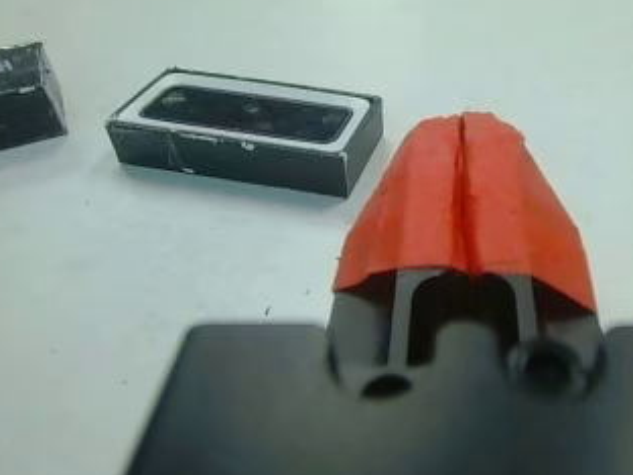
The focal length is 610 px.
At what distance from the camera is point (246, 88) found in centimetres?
27.8

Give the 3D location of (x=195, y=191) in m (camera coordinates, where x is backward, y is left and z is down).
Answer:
(-0.261, 0.047, -0.019)

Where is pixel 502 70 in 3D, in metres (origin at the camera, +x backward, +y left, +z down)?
(-0.305, -0.097, -0.089)

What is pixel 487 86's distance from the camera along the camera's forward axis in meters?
0.294

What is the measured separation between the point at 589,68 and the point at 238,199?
0.195 metres

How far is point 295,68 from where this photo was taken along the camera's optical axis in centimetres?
32.9

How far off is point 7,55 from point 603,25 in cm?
31.3

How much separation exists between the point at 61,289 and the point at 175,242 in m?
0.038

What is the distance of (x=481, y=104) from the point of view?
28.3 centimetres

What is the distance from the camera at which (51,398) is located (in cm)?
20.0

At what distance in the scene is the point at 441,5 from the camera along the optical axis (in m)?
0.370

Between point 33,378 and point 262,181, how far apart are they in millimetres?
101

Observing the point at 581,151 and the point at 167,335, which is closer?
the point at 167,335

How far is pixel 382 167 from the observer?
0.846ft

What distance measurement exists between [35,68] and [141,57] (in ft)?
0.215

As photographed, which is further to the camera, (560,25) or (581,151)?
(560,25)

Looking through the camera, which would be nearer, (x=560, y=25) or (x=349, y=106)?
(x=349, y=106)

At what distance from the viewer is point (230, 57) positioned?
34.3 centimetres

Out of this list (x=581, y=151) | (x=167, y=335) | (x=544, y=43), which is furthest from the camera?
(x=544, y=43)

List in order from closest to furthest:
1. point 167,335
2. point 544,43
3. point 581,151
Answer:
point 167,335 → point 581,151 → point 544,43

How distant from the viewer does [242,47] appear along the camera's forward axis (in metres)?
0.351

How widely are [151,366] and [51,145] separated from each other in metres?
0.142

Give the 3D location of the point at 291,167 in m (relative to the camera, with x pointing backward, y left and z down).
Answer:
(-0.246, 0.010, -0.028)
